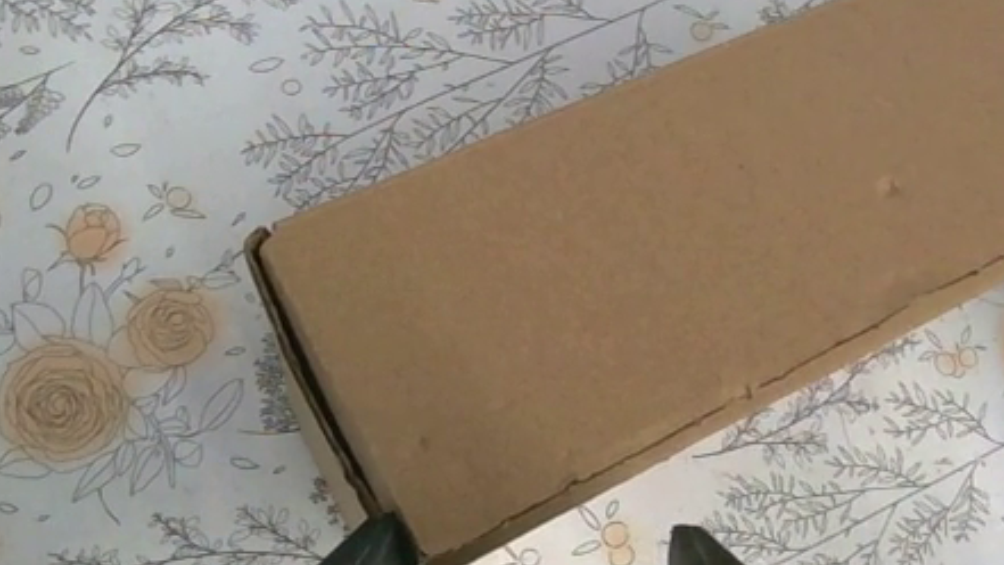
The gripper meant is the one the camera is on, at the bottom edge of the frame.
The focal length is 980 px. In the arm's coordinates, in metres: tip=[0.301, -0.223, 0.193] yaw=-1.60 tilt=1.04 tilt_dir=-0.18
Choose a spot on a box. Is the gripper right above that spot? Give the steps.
Box: pixel (545, 306)
Where the gripper would land: (545, 541)
Offset right in the image ≈ -0.001 m
Offset up in the image ≈ 0.035 m
Image right, in the arm's axes = (cos(yaw), sin(yaw)) = (cos(-1.60), sin(-1.60)) = (-0.029, -1.000)
Image up, in the arm's axes = (-sin(yaw), cos(yaw)) = (1.000, -0.029)
Move = offset right × image right + offset up × image up = -0.001 × (-0.029, -1.000) + 0.035 × (1.000, -0.029) = (0.035, 0.000) m
Goal = tip + move = (0.301, -0.223) + (0.035, 0.000) = (0.336, -0.223) m
Length of the move = √(0.035² + 0.000²) = 0.035 m
Lined up (within 0.02 m)? 0.035 ≥ 0.02, so no
